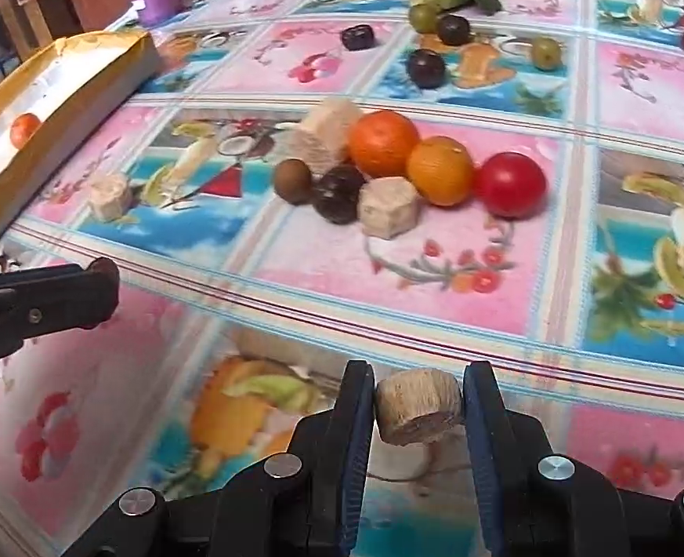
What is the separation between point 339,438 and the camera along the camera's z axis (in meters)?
0.090

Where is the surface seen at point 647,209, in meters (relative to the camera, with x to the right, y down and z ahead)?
(0.146, -0.032, 0.196)

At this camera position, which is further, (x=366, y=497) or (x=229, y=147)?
(x=229, y=147)

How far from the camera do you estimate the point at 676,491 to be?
0.398 ft

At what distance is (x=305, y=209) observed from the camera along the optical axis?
24.1 cm

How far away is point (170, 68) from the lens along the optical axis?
0.401 m

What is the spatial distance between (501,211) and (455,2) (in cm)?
25.9

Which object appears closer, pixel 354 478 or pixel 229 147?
pixel 354 478

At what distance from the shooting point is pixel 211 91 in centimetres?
34.7

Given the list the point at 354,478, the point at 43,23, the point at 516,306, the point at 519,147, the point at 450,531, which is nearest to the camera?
the point at 354,478

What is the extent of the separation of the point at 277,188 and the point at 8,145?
14.31 inches

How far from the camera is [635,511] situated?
6.5 cm

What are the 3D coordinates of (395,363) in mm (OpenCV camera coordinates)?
(20, 32, 179)

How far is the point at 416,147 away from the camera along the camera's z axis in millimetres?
215

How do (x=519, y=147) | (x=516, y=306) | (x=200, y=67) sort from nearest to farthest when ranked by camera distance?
(x=516, y=306), (x=519, y=147), (x=200, y=67)

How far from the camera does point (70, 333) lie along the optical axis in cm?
22.2

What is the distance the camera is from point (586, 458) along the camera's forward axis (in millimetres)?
139

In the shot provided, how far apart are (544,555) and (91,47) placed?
0.551 m

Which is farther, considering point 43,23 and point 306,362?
point 43,23

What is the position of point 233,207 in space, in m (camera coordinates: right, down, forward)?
(-0.059, -0.037, 0.254)

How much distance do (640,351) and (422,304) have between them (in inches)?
3.53

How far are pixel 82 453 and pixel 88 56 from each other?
0.434m

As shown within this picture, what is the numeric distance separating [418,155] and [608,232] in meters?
0.095
